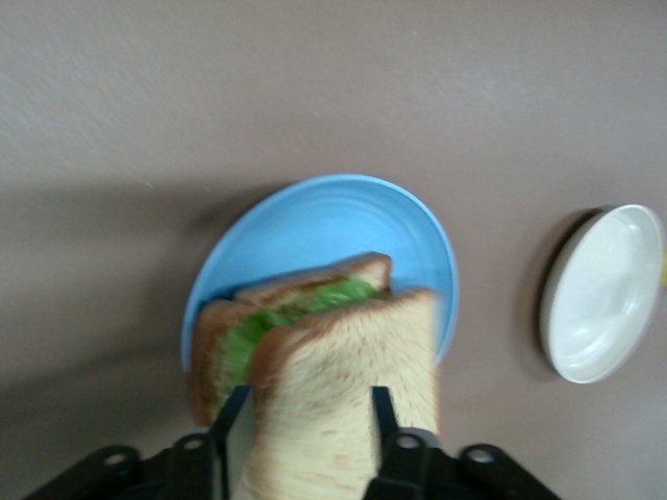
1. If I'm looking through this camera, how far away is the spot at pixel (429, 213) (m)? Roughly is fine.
0.29 metres.
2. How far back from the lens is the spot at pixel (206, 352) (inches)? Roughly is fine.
9 inches.
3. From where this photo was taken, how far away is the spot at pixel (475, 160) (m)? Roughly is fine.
0.33 metres.
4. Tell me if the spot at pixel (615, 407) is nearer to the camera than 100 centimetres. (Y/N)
Y.
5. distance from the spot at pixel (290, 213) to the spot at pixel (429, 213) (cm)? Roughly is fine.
10 centimetres.
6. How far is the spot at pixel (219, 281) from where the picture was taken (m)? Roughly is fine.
0.24 metres.
